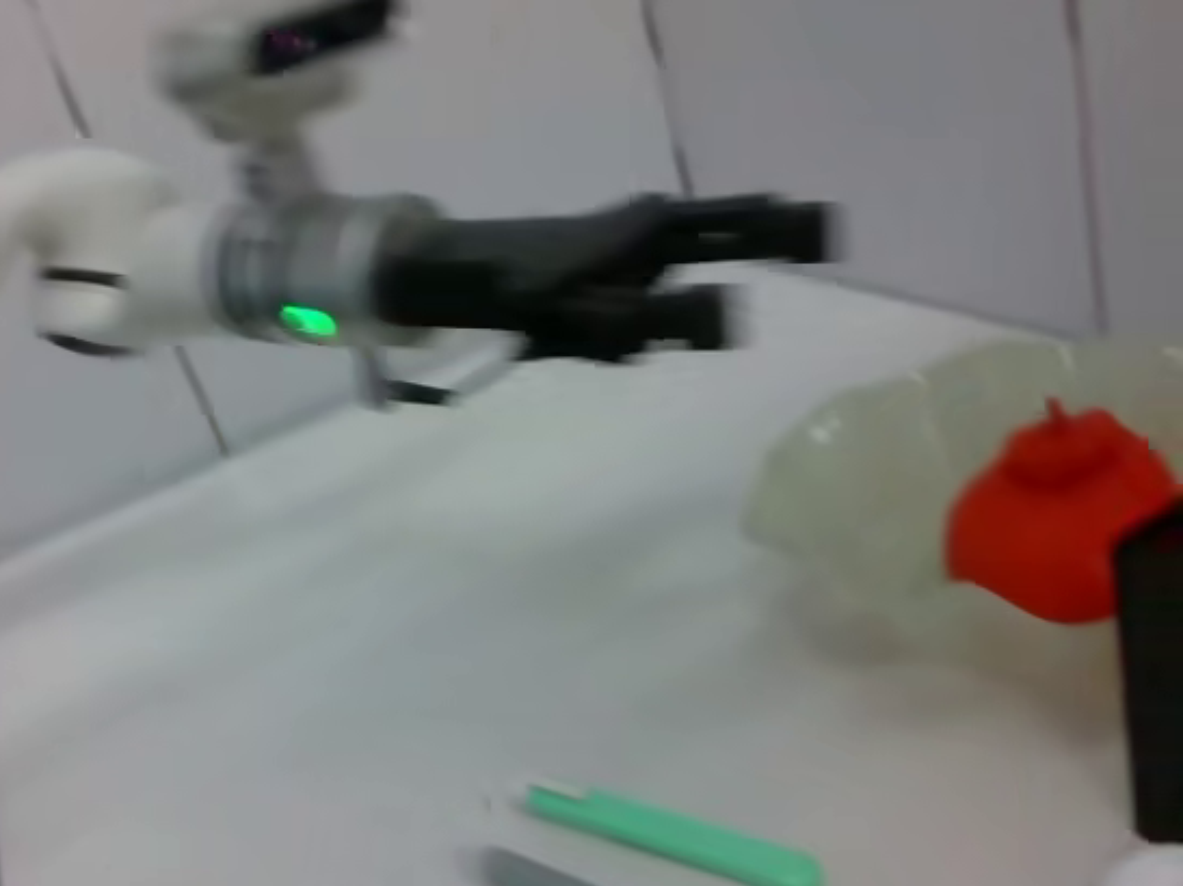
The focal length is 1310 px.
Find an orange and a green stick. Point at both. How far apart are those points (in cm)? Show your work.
Orange: pixel (1056, 513), depth ~ 48.9 cm
Green stick: pixel (678, 841), depth ~ 45.4 cm
Offset across the image ~ 18.4 cm
Depth offset = 48.9 - 45.4 = 3.5 cm
Total distance = sqrt(offset across the image**2 + depth offset**2) = sqrt(18.4**2 + 3.5**2) = 18.7 cm
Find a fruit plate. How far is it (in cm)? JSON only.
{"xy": [857, 500], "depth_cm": 58.6}
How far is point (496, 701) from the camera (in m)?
0.574
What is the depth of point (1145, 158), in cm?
61.7
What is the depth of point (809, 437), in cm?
59.2
